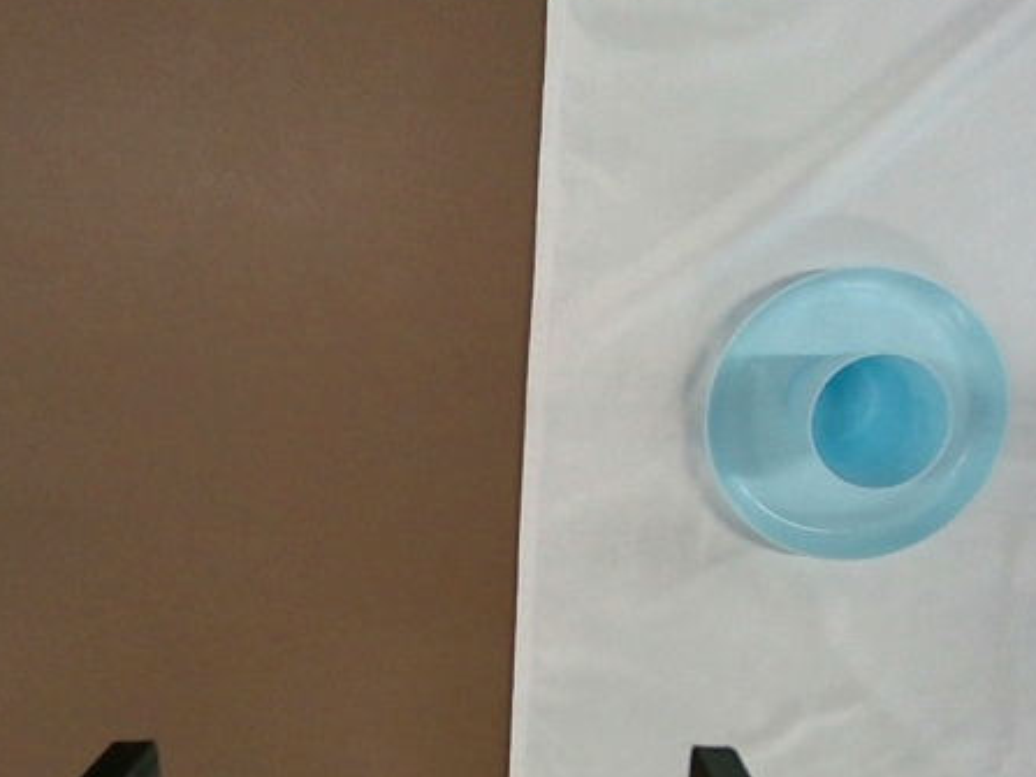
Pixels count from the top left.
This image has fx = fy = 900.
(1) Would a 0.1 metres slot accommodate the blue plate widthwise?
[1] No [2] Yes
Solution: 1
